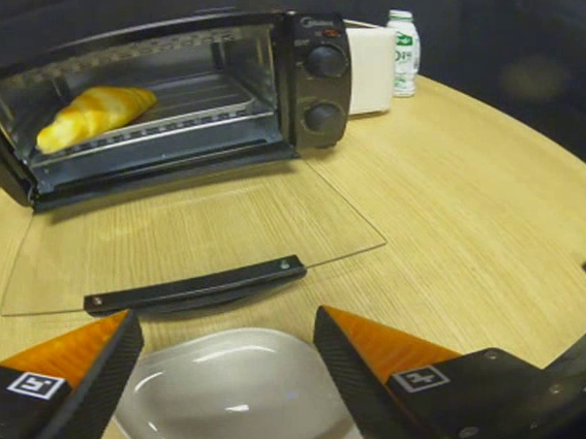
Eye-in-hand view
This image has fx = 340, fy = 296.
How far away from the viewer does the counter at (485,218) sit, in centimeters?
31.6
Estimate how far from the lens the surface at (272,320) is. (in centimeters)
24.6
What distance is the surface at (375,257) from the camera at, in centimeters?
28.6
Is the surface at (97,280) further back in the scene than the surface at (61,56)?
Yes.
